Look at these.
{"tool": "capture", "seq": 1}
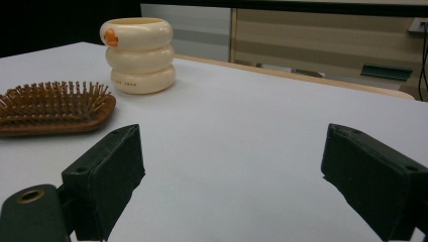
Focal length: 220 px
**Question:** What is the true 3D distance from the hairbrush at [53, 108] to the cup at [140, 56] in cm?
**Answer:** 12.4 centimetres

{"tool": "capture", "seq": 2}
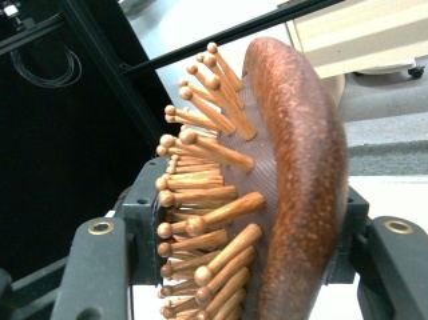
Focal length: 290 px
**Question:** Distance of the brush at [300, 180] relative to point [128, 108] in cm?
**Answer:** 143.1 centimetres

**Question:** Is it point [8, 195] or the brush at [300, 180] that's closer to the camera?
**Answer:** the brush at [300, 180]

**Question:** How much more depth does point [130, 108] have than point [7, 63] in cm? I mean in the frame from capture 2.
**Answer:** 27.3 centimetres

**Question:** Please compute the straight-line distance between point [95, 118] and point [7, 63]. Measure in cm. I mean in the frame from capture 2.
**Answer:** 40.1 centimetres

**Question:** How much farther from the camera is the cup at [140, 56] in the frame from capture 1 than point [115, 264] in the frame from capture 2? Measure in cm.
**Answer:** 24.2 centimetres

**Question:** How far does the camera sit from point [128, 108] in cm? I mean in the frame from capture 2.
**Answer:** 139.8 centimetres

